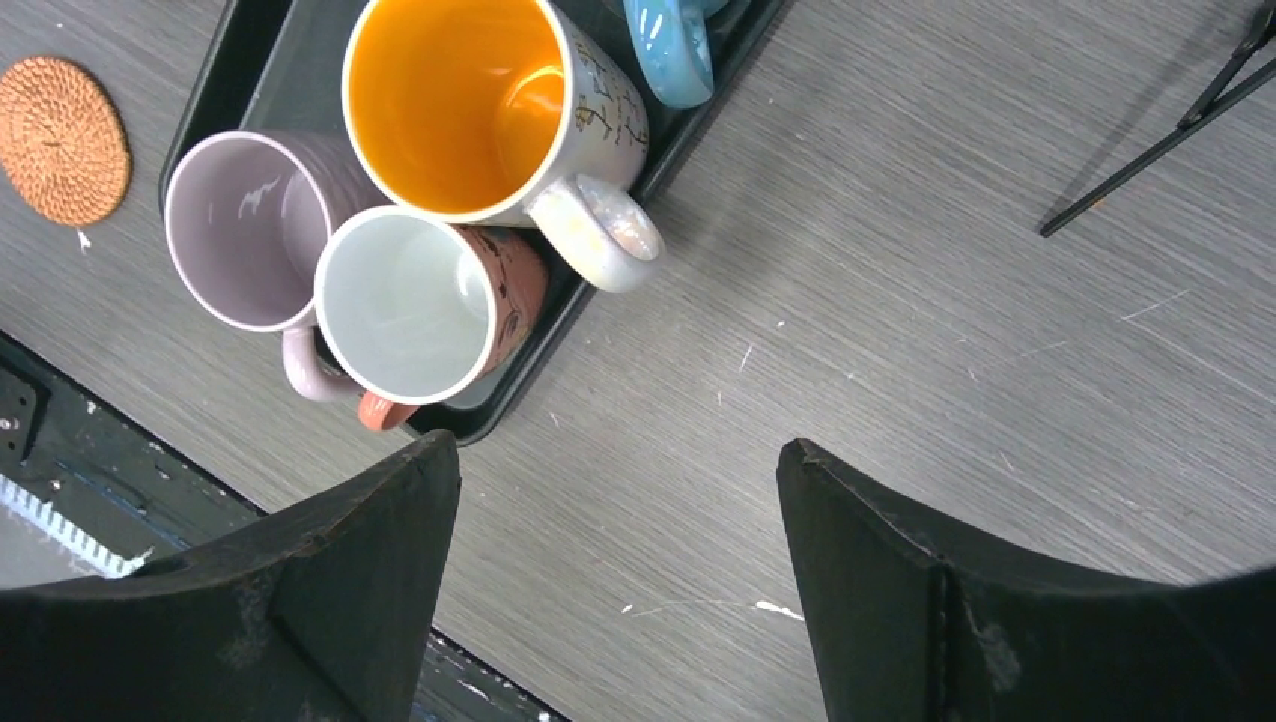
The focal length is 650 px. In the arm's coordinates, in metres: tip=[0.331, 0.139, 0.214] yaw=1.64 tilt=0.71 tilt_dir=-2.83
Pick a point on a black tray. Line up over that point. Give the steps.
Black tray: at (268, 83)
Going straight down, the gripper lands at: (702, 332)
Offset right in the picture ≈ -0.248 m
Offset up in the picture ≈ 0.137 m
Picture right, in the arm's axes = (cos(yaw), sin(yaw)) = (cos(1.64), sin(1.64)) = (-0.069, 0.998)
Picture up, in the arm's axes = (-sin(yaw), cos(yaw)) = (-0.998, -0.069)
Move = offset right × picture right + offset up × picture up = -0.248 × (-0.069, 0.998) + 0.137 × (-0.998, -0.069) = (-0.120, -0.257) m
Goal = tip + move = (0.331, 0.139) + (-0.120, -0.257) = (0.211, -0.118) m
Distance to move = √((-0.120)² + (-0.257)²) = 0.284 m
Lined up already (within 0.02 m)? 0.284 ≥ 0.02, so no
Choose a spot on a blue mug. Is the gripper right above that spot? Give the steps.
Blue mug: at (676, 89)
Going straight down, the gripper lands at: (702, 332)
Offset right in the picture ≈ -0.004 m
Offset up in the picture ≈ 0.104 m
Picture right, in the arm's axes = (cos(yaw), sin(yaw)) = (cos(1.64), sin(1.64)) = (-0.069, 0.998)
Picture up, in the arm's axes = (-sin(yaw), cos(yaw)) = (-0.998, -0.069)
Move = offset right × picture right + offset up × picture up = -0.004 × (-0.069, 0.998) + 0.104 × (-0.998, -0.069) = (-0.104, -0.011) m
Goal = tip + move = (0.331, 0.139) + (-0.104, -0.011) = (0.227, 0.128) m
Distance to move = √((-0.104)² + (-0.011)²) = 0.105 m
Lined up (within 0.02 m)? 0.105 ≥ 0.02, so no
